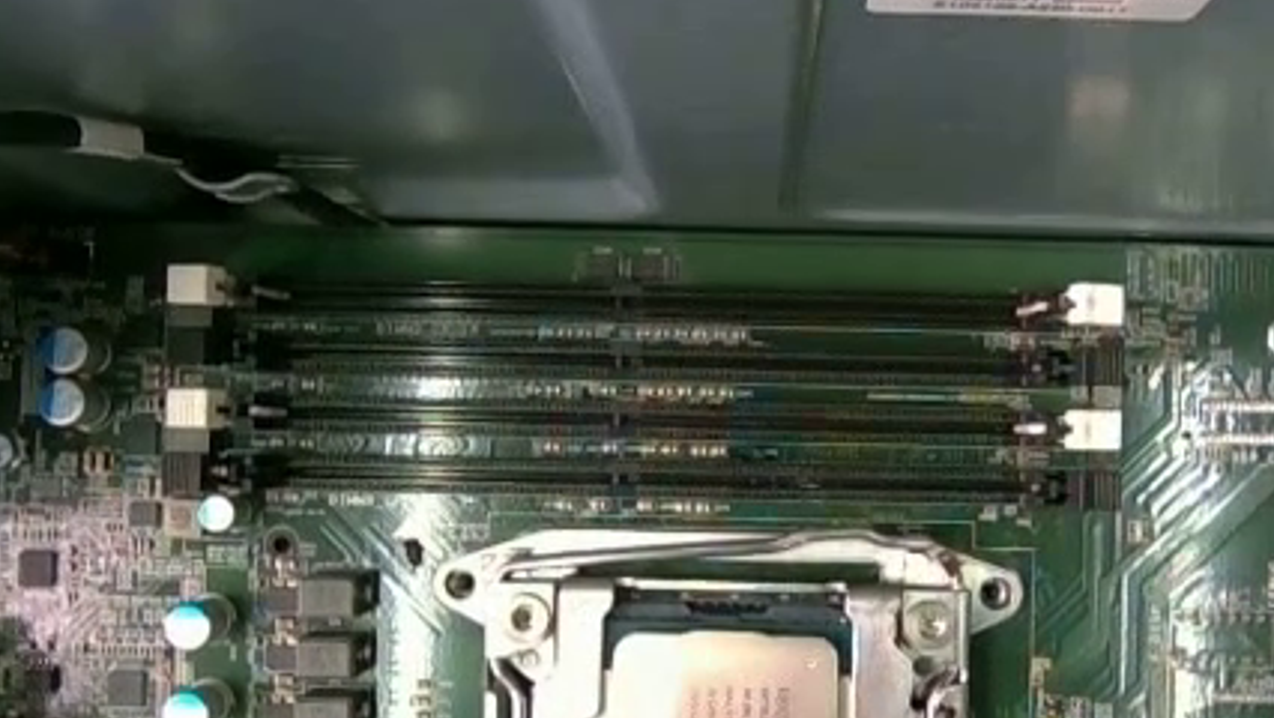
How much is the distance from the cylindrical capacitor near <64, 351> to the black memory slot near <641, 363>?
98 millimeters
